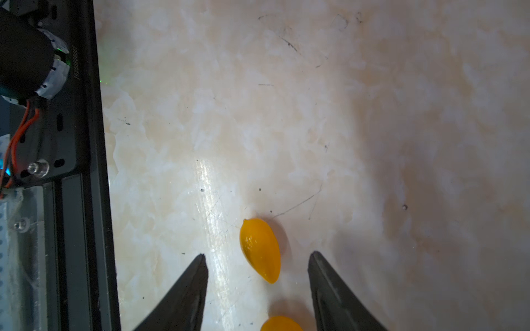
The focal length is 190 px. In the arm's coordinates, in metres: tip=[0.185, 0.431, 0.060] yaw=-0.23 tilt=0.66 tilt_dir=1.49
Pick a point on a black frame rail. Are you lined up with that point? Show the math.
Black frame rail: at (71, 200)
Spot straight below the gripper: (263, 253)
Offset right in the picture ≈ -0.175 m
Offset up in the picture ≈ 0.029 m
Picture right, in the arm's axes = (cos(yaw), sin(yaw)) = (cos(-0.23), sin(-0.23)) = (0.974, -0.228)
Picture up, in the arm's axes = (-sin(yaw), cos(yaw)) = (0.228, 0.974)
Move = offset right × picture right + offset up × picture up = -0.175 × (0.974, -0.228) + 0.029 × (0.228, 0.974) = (-0.164, 0.068) m
New position = tip + move = (0.185, 0.431) + (-0.164, 0.068) = (0.021, 0.499) m
Length of the move = √((-0.164)² + 0.068²) = 0.178 m
Lined up (within 0.02 m)? 0.178 ≥ 0.02, so no
